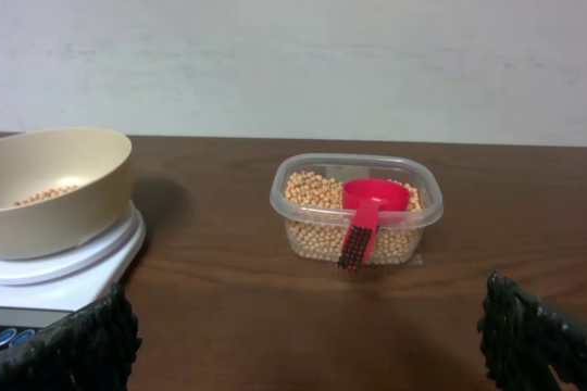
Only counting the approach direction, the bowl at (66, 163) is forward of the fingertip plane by 28.7 cm.
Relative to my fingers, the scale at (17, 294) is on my left.
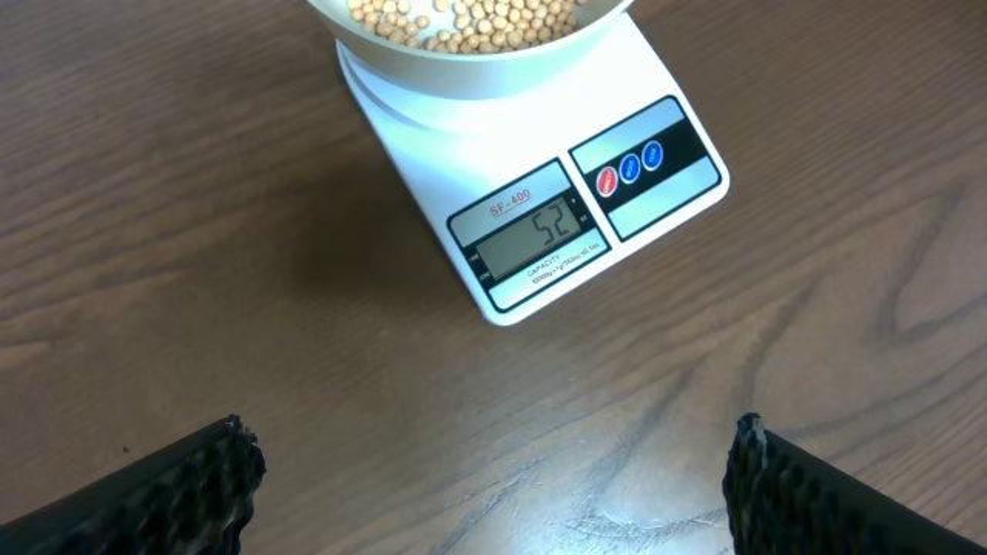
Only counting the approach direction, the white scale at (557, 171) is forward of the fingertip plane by 18.4 cm.
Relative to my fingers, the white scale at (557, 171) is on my right.
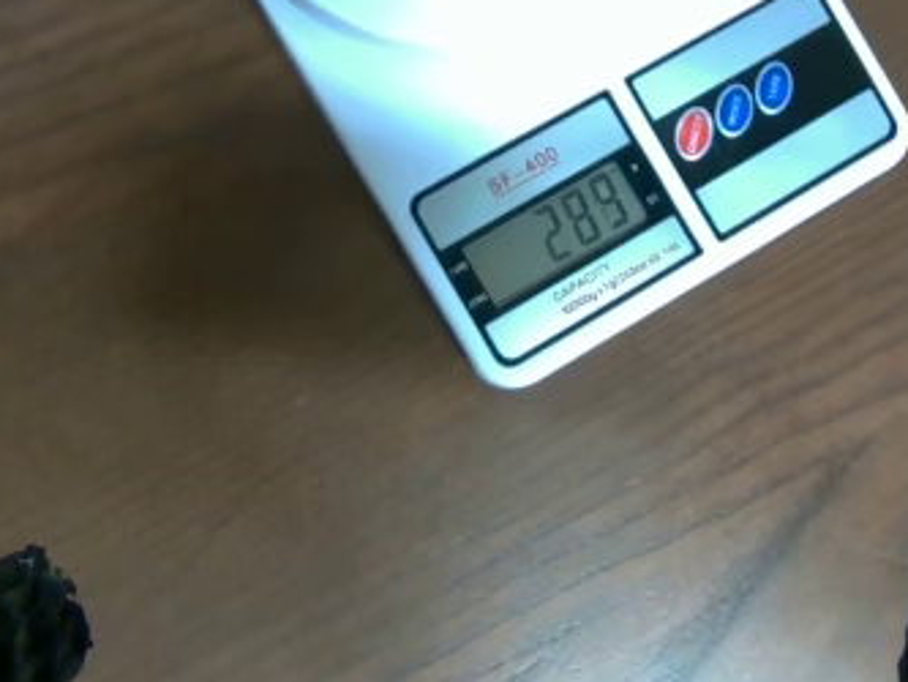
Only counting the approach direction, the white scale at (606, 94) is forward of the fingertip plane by 18.7 cm.
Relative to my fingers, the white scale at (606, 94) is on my right.
